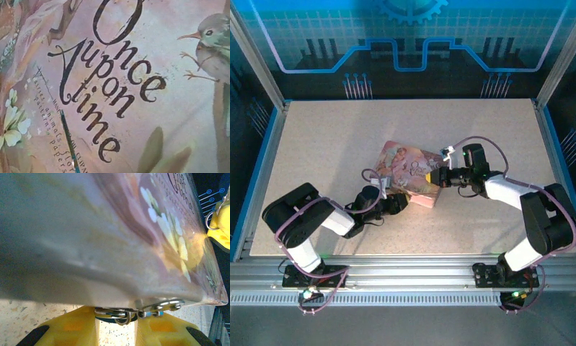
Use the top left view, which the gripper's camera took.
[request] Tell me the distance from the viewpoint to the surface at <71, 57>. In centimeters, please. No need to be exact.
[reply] Around 13 centimeters.
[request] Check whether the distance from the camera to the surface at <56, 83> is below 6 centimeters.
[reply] no
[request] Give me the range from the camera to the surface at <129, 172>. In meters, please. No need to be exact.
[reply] I'd say 0.10 meters.
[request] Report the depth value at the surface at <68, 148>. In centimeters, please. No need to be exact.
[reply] Close to 12 centimeters.
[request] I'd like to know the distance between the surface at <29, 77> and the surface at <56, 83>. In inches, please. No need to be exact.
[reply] They're about 1 inch apart.
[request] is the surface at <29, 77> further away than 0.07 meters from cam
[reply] yes
